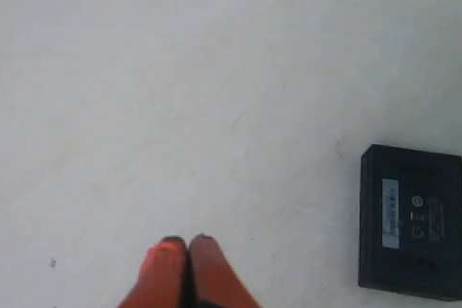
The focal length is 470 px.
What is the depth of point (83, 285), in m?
0.293
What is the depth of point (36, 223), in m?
0.308
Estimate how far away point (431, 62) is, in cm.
33.6
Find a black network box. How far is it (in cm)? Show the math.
Position in the image: (414, 242)
Edge pixels: (413, 294), (415, 151)
Size in the image = sqrt((415 - 413)**2 + (294 - 151)**2) = 143 px
Actual size ~ 8.5 cm
Distance = focal length * actual size / size in the image = 470 * 8.5 / 143 = 27.9 cm
